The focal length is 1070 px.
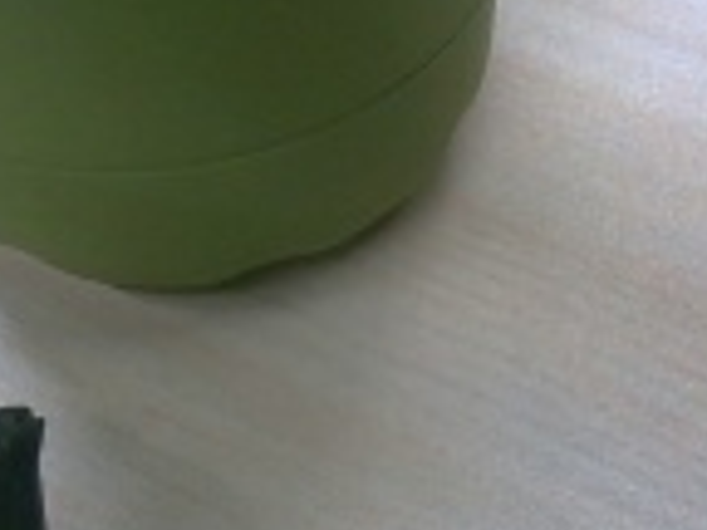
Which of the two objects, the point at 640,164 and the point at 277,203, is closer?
the point at 277,203

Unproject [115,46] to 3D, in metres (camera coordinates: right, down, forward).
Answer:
(-0.018, -0.017, 0.085)

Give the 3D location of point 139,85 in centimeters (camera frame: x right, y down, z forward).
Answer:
(-1.7, -1.4, 8.9)

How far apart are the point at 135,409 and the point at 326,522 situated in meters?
0.02

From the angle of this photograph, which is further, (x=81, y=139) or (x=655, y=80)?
(x=655, y=80)

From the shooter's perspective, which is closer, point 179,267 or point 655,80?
point 179,267

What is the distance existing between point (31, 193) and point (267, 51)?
0.03 metres

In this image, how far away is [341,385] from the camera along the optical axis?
0.11 meters

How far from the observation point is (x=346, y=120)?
0.331ft

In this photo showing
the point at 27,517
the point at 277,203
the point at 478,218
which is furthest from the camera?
the point at 478,218

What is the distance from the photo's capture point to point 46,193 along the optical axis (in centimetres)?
10.1

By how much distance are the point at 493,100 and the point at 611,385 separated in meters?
0.04

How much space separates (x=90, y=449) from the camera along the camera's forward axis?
11.1 cm

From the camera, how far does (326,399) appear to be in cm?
11.3

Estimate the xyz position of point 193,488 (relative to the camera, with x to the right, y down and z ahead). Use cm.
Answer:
(-1.6, 2.3, 10.8)

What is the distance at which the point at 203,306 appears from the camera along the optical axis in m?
0.12

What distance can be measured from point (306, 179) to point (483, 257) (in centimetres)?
2.8

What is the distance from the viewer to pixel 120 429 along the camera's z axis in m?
0.11

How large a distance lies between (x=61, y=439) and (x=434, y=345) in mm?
41

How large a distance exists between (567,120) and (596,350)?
33 mm

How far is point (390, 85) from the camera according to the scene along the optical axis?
0.10 m

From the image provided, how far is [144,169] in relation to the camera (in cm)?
9.7

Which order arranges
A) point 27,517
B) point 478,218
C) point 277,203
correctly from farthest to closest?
point 478,218 → point 277,203 → point 27,517
